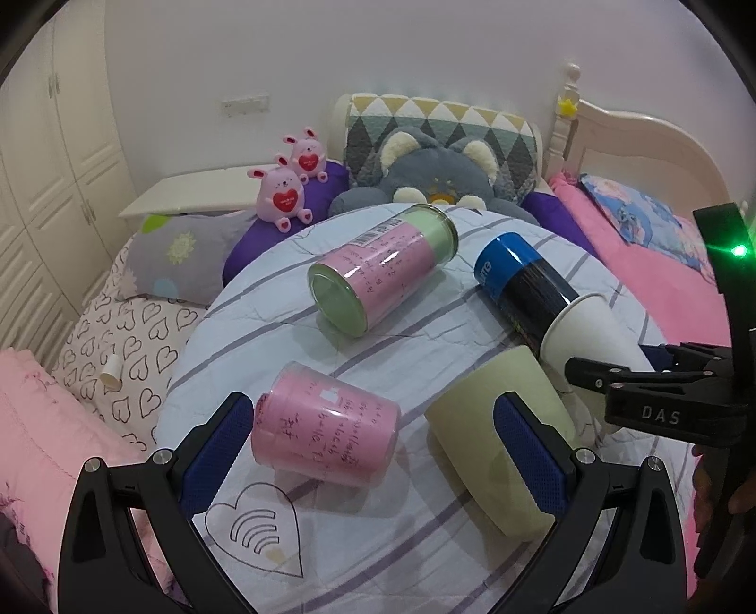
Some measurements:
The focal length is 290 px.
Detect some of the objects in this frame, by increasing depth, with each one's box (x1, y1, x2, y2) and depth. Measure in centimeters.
pink cup: [251, 362, 400, 487], 12.9 cm
pale green paper cup: [425, 345, 576, 541], 13.7 cm
black and blue can: [474, 233, 579, 357], 21.2 cm
pink bunny toy: [247, 154, 313, 233], 56.0 cm
purple cushion: [223, 162, 349, 287], 56.8 cm
pink bunny toy: [283, 128, 328, 184], 71.4 cm
purple cushion: [521, 192, 600, 261], 71.8 cm
gray plush toy: [328, 127, 538, 225], 75.7 cm
gray pillow: [118, 210, 255, 306], 79.3 cm
white bed headboard: [327, 94, 543, 177], 84.6 cm

